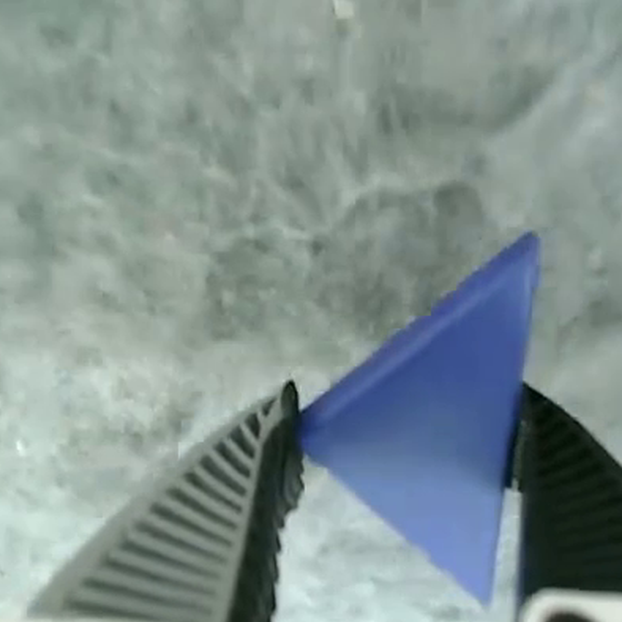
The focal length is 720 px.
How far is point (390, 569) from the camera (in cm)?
17.1
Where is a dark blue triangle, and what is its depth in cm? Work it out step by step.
Location: (430, 417)
Edges: (329, 391), (517, 419)
Size in pixels = √((517 - 329)² + (419 - 391)²) = 190 px
Actual size ≈ 3.1 cm
Distance from the camera = focal length × actual size / size in pixels = 720 × 3.1 / 190 = 11.7 cm
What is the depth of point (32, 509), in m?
0.16
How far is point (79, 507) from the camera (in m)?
0.16
